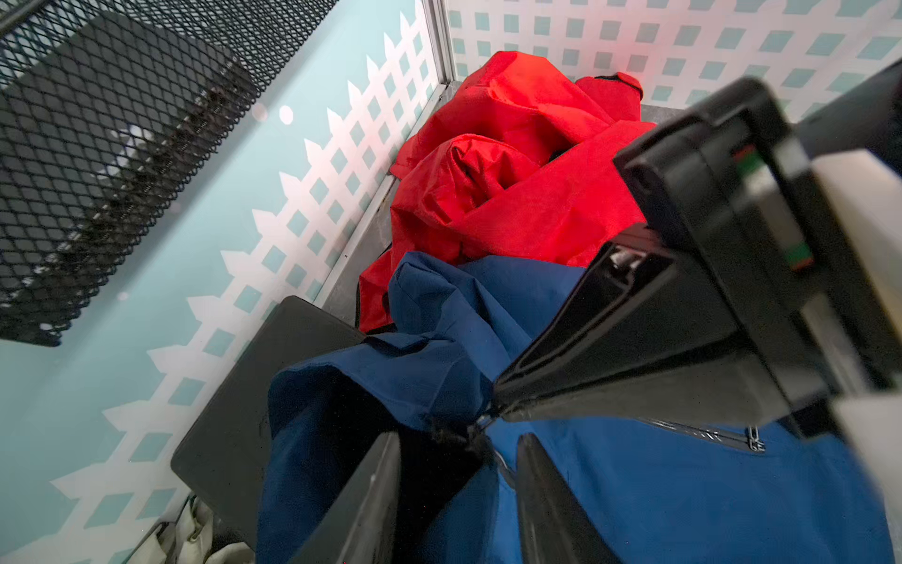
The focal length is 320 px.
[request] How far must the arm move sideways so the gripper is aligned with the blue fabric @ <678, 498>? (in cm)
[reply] 22.4 cm right or so.
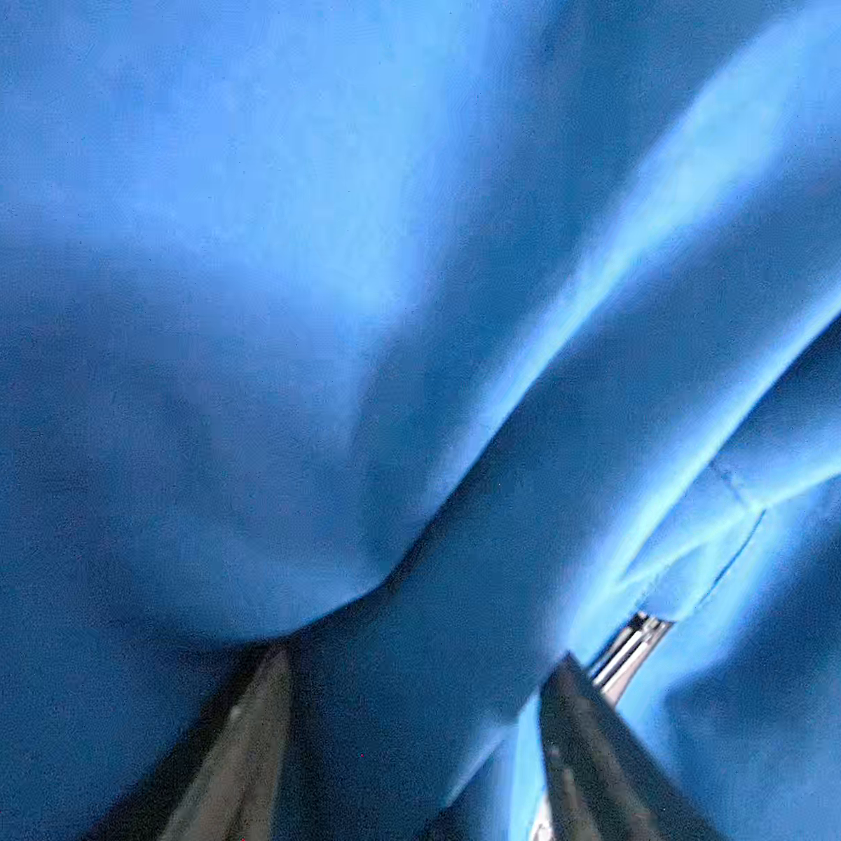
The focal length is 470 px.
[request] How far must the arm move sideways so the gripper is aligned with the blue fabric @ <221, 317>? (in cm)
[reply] 2.7 cm left or so.
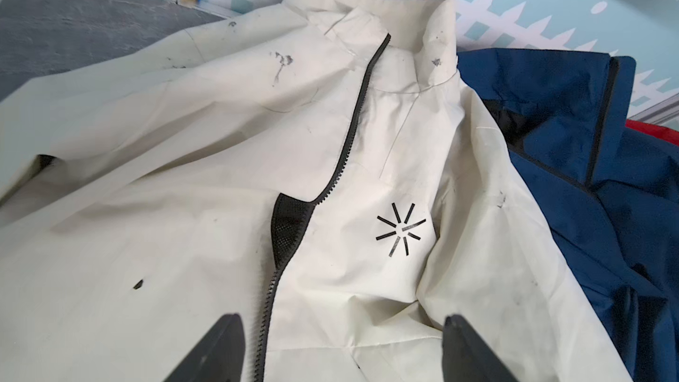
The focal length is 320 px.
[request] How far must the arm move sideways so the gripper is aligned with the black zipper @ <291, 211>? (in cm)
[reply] 5.2 cm left or so.
